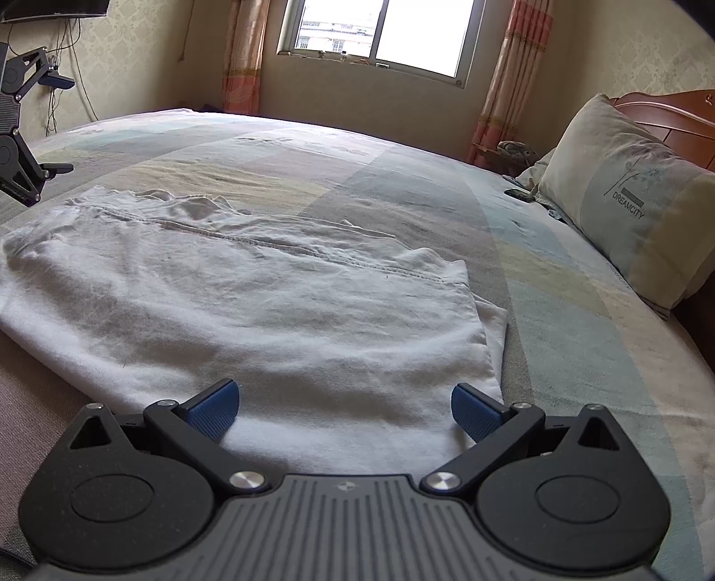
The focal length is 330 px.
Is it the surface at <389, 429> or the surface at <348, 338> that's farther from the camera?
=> The surface at <348, 338>
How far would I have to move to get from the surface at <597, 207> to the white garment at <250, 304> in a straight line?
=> About 746 millimetres
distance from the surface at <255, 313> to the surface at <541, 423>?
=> About 176 millimetres
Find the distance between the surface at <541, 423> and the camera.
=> About 76 millimetres
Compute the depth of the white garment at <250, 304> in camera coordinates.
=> About 216 millimetres
